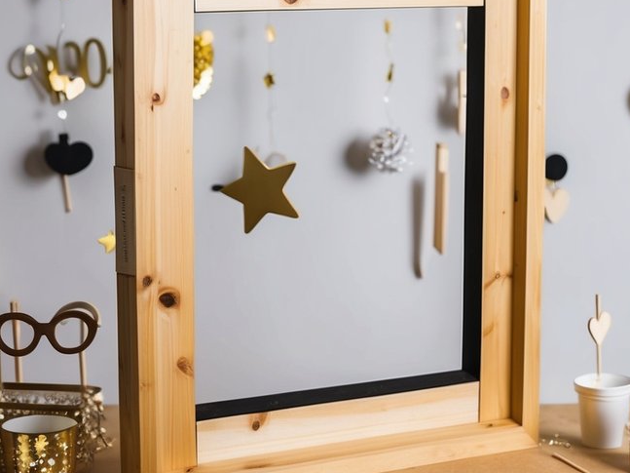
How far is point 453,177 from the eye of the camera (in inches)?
73.3

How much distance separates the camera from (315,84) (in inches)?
71.8

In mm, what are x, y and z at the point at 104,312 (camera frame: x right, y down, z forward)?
(-357, 129, 1843)

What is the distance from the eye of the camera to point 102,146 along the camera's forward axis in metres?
1.81

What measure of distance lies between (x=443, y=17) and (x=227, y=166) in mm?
449

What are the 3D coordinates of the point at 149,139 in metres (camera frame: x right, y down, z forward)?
(-0.18, -0.11, 1.20)

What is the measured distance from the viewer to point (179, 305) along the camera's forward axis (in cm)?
124

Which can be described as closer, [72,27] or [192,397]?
[192,397]

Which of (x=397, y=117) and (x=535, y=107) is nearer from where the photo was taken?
(x=535, y=107)

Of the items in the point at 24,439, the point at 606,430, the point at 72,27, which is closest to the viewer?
the point at 24,439

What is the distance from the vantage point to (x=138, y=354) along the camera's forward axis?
1212 mm

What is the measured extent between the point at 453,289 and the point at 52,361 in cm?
70

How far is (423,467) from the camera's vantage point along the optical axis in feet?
4.48

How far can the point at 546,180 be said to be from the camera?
194cm

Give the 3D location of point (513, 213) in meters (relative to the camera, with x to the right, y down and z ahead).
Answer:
(0.27, -0.03, 1.45)

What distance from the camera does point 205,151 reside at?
1.77 meters

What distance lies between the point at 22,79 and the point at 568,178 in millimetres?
948

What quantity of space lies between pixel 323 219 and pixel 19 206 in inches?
19.9

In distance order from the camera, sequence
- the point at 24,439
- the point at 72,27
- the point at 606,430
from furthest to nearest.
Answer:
the point at 72,27 → the point at 606,430 → the point at 24,439

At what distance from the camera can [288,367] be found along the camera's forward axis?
161cm

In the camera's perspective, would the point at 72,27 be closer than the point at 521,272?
No

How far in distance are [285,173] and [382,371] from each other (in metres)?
0.47

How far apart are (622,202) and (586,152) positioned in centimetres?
11
